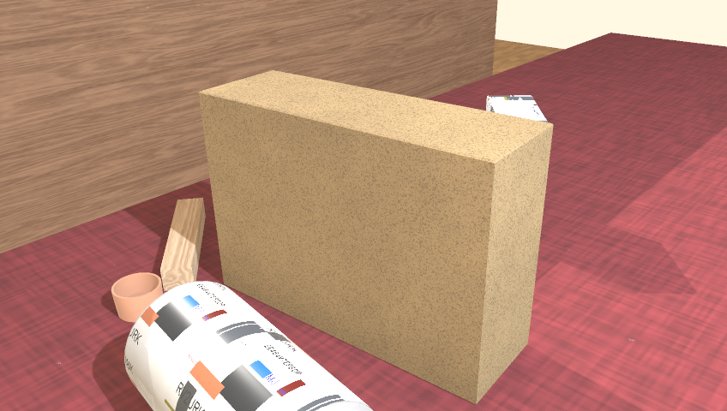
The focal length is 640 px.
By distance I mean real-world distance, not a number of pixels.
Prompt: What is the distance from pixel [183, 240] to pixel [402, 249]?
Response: About 8 in.

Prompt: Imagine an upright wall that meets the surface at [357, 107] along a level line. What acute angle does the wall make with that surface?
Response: About 90°.

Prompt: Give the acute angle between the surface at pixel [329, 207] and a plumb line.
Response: About 0°.

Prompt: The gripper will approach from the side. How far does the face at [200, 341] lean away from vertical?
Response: About 71°.

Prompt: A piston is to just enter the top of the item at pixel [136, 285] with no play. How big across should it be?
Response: About 1 in.

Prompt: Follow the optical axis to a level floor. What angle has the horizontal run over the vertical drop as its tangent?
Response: About 64°.

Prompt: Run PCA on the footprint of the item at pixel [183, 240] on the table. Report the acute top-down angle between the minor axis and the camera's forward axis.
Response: About 81°.

